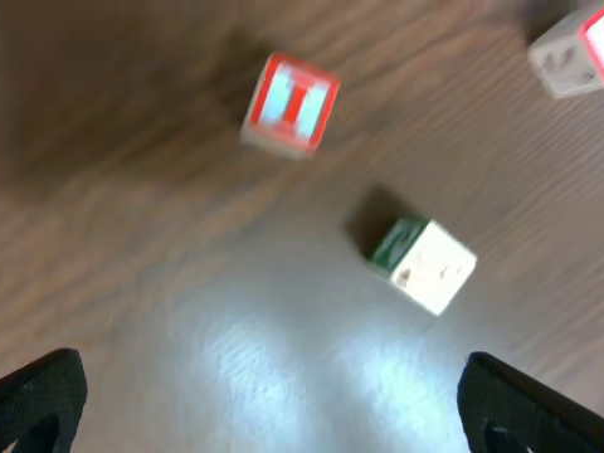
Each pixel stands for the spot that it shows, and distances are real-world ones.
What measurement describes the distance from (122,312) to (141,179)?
0.064m

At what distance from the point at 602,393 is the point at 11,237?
1.073 feet

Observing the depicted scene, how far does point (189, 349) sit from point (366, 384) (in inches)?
3.72

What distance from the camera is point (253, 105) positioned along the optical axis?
0.159 m

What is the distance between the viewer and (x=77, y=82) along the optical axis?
17.1 cm

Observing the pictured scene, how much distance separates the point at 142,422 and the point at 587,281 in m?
0.249

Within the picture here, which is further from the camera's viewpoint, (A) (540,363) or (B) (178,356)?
(A) (540,363)

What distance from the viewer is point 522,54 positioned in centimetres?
21.5

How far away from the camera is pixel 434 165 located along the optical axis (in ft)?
0.694

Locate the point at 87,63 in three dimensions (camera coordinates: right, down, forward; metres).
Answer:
(-0.094, -0.072, 0.171)

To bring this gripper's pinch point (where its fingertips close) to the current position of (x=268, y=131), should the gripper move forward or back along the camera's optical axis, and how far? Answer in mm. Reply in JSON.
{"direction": "forward", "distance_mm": 65}

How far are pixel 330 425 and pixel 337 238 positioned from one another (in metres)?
0.100

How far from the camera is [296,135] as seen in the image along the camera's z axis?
16.3 centimetres

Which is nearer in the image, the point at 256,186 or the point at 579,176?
the point at 256,186

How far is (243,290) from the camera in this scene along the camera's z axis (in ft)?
0.649

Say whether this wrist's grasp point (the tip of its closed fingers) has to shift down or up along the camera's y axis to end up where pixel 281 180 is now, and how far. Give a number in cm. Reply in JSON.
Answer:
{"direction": "up", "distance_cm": 5.6}

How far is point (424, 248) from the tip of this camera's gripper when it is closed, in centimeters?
10.9

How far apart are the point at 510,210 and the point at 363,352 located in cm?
10.8

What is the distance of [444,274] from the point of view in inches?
7.29

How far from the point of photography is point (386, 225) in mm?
210

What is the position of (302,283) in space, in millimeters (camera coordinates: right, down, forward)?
(0, 28, 204)

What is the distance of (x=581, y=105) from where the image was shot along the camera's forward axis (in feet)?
0.739

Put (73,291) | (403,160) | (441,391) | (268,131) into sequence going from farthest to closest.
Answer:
(441,391), (403,160), (73,291), (268,131)

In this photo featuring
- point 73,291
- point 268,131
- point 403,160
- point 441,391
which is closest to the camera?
point 268,131

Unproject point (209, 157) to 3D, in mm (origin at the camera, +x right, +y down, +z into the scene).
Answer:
(-43, -32, 187)

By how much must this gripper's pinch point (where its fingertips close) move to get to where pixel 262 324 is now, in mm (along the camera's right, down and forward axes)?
(-11, 15, 107)

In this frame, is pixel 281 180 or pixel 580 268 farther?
pixel 580 268
